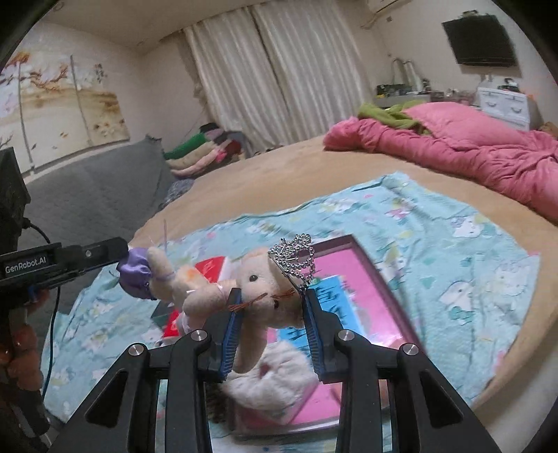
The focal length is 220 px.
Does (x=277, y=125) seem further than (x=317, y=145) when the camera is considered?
Yes

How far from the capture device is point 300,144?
1.584 metres

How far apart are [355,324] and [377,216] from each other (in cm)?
29.1

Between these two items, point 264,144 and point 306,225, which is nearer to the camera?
point 306,225

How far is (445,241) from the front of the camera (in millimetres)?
304

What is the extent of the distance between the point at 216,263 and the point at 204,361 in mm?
306

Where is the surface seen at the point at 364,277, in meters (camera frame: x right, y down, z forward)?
(0.144, 0.063, 0.324)

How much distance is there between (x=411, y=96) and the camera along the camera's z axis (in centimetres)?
187.1

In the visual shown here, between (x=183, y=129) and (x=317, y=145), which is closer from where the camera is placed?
(x=317, y=145)

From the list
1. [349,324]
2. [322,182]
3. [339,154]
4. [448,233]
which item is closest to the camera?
[349,324]

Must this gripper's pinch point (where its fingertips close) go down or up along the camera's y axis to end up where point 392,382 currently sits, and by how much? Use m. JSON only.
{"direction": "down", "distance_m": 0.020}

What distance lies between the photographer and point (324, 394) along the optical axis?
0.193 m

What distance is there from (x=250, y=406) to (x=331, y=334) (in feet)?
0.570

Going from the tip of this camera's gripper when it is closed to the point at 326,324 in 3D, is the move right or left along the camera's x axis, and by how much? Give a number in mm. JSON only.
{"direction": "right", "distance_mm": 22}

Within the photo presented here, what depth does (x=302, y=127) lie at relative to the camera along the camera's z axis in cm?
259.3

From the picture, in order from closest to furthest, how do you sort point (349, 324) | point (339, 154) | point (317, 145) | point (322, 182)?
1. point (349, 324)
2. point (322, 182)
3. point (339, 154)
4. point (317, 145)

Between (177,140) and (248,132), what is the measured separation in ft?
3.141

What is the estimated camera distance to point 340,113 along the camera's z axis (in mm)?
2530

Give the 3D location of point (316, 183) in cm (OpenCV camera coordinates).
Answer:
(15.0, -20.0, 75.5)

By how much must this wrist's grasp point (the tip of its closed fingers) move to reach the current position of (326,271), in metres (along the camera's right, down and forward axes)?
(0.088, 0.021, 0.238)

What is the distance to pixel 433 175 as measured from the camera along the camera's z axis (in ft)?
1.756

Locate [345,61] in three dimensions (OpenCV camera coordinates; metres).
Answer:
(0.975, -2.470, 2.120)

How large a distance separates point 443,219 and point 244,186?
2.783ft

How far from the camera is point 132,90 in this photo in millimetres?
1592

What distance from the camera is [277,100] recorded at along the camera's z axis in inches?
94.27

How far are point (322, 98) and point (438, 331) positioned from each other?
9.908ft

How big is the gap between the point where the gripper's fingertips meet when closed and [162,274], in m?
0.093
